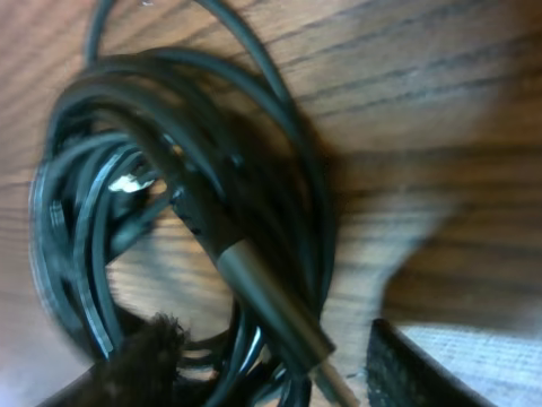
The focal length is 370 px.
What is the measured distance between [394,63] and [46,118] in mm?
129

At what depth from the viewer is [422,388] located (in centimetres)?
6.0

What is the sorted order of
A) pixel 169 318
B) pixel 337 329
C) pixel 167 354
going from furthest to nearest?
pixel 169 318 → pixel 337 329 → pixel 167 354

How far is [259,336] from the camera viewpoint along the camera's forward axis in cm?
8.9

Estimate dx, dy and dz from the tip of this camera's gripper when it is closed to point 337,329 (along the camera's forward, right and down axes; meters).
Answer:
(0.017, 0.019, 0.004)

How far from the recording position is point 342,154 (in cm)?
8.8

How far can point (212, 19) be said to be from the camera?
0.296 ft

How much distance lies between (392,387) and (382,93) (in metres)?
0.060

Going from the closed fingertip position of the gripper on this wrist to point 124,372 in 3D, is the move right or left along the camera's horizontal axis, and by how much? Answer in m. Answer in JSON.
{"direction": "left", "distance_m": 0.027}

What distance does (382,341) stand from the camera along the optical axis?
7.8cm

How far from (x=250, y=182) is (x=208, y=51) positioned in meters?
0.038

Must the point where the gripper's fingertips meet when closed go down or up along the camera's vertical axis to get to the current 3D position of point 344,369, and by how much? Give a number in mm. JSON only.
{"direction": "down", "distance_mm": 19}

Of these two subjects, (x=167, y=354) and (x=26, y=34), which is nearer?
(x=167, y=354)

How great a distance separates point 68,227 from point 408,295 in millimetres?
108

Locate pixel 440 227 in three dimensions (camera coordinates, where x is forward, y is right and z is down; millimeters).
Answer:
(84, 39, 6)

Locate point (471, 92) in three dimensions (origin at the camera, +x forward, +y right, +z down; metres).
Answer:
(0.070, 0.039, -0.022)

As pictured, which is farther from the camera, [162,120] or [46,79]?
[46,79]

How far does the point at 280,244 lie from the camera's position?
0.085m

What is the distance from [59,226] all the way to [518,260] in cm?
13.1

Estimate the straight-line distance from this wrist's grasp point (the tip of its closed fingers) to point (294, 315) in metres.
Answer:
0.031

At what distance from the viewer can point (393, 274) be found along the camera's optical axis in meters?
0.095

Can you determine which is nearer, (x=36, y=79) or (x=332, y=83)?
(x=332, y=83)

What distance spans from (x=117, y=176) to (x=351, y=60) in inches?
2.92

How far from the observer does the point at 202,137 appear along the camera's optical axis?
0.081 m

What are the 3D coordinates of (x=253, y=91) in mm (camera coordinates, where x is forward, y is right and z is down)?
(90, -4, -28)

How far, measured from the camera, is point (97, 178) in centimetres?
10.9

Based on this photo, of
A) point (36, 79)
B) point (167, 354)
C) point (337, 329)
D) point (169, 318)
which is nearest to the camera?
point (167, 354)
